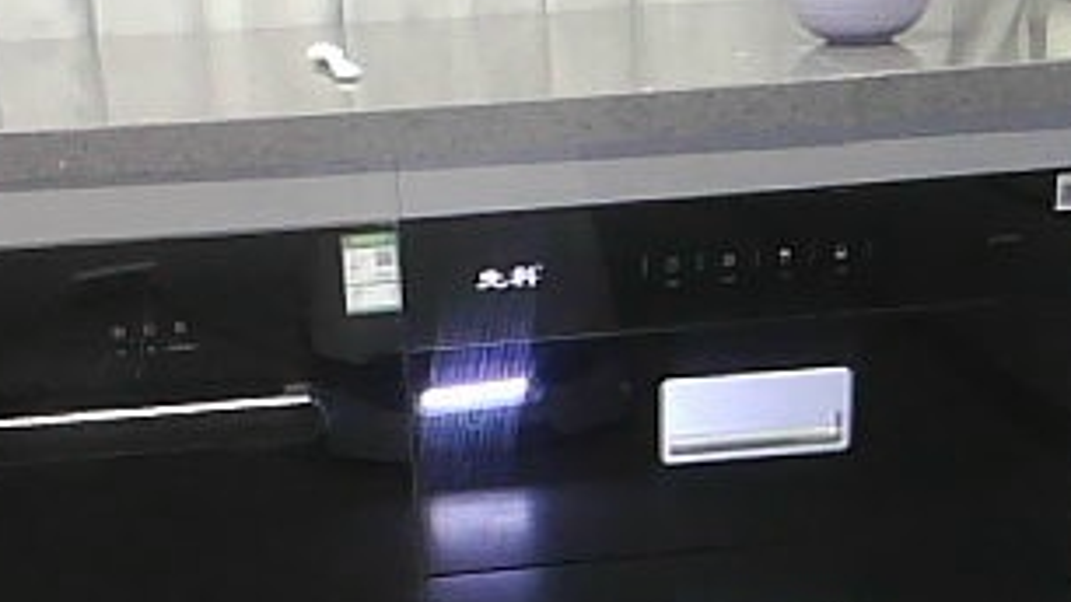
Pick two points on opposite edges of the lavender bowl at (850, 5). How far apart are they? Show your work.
True span ≈ 11.8 cm
Opposite edges: (792, 5), (925, 5)
Apparent span = 925 − 792 = 133 px
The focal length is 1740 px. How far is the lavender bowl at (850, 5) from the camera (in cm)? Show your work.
Depth = focal length × true span / apparent span = 1740 × 11.8 / 133 = 154.4 cm
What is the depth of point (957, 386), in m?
1.449
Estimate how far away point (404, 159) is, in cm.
131.8
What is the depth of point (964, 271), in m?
1.409
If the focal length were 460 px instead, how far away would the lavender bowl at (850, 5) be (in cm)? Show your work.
Depth = focal length × true span / apparent span = 460 × 11.8 / 133 = 40.8 cm
